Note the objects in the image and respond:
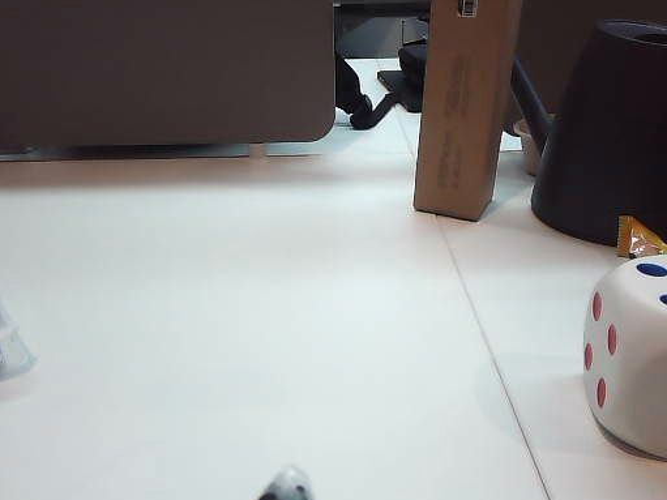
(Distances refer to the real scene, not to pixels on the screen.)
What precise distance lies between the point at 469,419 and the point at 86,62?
60.5cm

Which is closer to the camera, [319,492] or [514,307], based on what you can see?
[319,492]

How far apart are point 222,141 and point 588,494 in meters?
0.594

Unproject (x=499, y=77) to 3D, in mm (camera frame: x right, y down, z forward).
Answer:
(145, -150, 523)

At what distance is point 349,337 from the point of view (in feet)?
1.337

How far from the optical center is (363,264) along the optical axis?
503 mm

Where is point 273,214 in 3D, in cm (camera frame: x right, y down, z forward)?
(-6.1, -3.6, 60.3)

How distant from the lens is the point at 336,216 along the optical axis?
0.597 meters

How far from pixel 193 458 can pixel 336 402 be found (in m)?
0.086

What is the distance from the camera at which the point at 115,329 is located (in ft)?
1.385

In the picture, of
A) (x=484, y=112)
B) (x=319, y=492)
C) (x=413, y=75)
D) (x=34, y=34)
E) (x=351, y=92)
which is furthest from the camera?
(x=413, y=75)

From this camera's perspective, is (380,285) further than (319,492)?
Yes

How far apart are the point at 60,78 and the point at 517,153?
0.566m

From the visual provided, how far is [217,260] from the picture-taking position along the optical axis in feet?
1.692

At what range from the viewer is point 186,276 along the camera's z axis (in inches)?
19.29

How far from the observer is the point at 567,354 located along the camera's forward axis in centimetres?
38.5

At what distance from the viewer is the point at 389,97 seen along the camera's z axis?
1009 mm

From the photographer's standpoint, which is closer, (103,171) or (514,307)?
(514,307)

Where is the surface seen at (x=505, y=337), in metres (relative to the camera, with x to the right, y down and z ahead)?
(0.118, 0.060, 0.403)

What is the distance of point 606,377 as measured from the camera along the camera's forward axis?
30.9 cm

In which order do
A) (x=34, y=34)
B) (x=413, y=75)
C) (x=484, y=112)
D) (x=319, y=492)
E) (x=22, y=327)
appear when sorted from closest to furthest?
(x=319, y=492) → (x=22, y=327) → (x=484, y=112) → (x=34, y=34) → (x=413, y=75)

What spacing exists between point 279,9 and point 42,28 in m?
0.268

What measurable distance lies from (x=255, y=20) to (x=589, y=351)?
1.723ft
